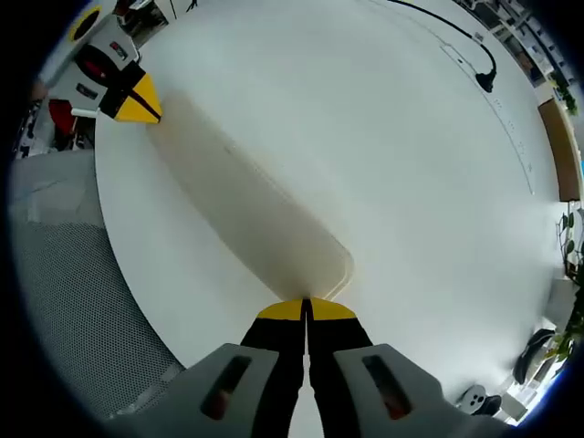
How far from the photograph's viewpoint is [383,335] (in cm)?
14.5

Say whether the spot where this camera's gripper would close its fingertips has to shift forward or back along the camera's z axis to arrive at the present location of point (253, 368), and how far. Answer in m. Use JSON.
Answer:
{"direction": "back", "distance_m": 0.083}

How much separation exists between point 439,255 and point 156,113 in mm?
340

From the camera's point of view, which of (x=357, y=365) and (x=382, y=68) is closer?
(x=357, y=365)

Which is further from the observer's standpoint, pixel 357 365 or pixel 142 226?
pixel 142 226

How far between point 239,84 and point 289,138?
0.090 m

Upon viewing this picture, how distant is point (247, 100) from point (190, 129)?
6.7 centimetres

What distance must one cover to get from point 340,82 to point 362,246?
15.8 centimetres

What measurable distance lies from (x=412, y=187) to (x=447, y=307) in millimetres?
134

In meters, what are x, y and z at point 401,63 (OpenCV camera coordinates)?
(0.122, -0.182, 0.156)

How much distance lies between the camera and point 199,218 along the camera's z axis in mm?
157

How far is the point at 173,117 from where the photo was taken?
0.541 ft

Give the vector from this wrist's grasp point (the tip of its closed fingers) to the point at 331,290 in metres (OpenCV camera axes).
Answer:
(0.013, 0.007, 0.020)

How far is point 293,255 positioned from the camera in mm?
150

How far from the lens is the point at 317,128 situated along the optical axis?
0.156 meters

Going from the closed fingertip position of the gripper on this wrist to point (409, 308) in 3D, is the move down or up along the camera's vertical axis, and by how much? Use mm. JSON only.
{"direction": "down", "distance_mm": 34}

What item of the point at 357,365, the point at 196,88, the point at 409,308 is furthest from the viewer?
the point at 196,88

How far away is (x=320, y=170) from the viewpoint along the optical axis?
154mm

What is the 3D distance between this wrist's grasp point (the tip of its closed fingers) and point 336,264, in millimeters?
31

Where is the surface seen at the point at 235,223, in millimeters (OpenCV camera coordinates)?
(-55, 7, 155)

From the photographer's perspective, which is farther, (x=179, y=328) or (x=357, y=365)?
(x=179, y=328)

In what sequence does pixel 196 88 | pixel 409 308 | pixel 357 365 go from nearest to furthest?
pixel 357 365, pixel 409 308, pixel 196 88

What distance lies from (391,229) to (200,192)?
0.171 metres

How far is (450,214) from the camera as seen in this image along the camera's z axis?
0.147 metres

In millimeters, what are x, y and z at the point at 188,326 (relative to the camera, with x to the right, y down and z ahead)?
(-121, 120, 154)

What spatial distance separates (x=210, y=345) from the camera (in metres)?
0.152

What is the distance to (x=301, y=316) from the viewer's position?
86 millimetres
